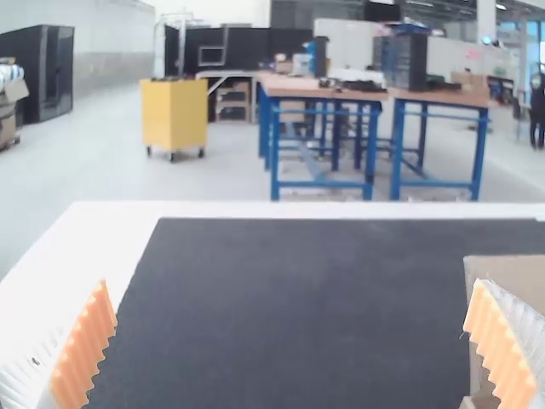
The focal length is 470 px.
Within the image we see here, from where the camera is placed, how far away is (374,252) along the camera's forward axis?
2.868 feet

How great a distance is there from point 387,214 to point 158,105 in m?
4.404

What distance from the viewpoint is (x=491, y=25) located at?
7137 millimetres

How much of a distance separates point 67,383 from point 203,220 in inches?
36.40

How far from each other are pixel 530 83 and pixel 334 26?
3.581 metres

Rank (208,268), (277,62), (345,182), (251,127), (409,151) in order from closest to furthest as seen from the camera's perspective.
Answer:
(208,268), (345,182), (409,151), (277,62), (251,127)

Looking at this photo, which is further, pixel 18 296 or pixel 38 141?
pixel 38 141

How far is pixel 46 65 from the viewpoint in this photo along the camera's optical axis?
6.414 m

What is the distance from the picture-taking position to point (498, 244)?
0.930 metres

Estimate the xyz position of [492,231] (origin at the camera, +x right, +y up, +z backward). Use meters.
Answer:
(0.463, -0.042, -1.006)

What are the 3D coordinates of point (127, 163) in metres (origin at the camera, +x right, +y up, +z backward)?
(-1.881, 0.564, -5.007)

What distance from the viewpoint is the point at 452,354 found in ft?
1.819

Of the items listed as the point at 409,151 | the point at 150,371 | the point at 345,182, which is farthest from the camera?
the point at 409,151

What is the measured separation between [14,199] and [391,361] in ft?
13.530

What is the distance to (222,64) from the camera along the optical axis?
748.4 centimetres

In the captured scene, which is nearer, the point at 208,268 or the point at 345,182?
the point at 208,268

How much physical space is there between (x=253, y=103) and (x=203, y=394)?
7409mm

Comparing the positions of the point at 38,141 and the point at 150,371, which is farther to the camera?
the point at 38,141

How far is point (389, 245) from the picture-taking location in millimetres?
908

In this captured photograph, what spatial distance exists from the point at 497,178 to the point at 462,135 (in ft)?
7.230

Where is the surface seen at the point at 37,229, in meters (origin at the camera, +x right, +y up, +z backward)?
(-1.907, -0.123, -3.017)

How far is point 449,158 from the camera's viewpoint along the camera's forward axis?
519.4 centimetres

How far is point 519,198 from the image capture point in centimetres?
405.2
